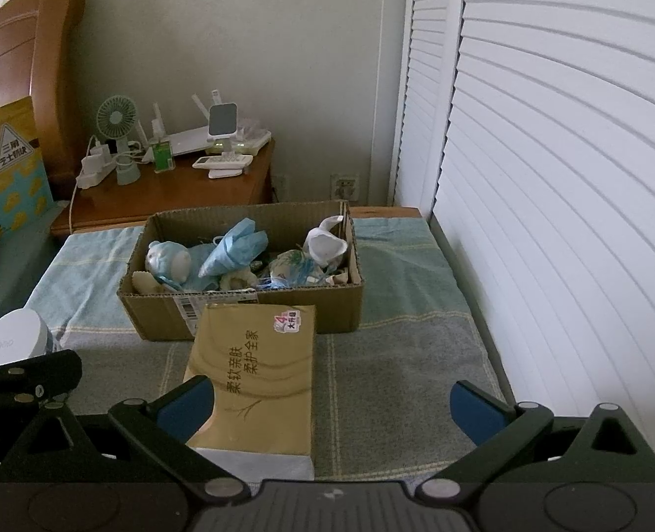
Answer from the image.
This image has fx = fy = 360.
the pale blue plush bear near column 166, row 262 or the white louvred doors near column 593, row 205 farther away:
pale blue plush bear
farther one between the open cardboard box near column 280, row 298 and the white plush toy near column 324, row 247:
white plush toy
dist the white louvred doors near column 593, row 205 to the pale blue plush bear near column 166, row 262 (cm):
35.5
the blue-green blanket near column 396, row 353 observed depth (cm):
31.9
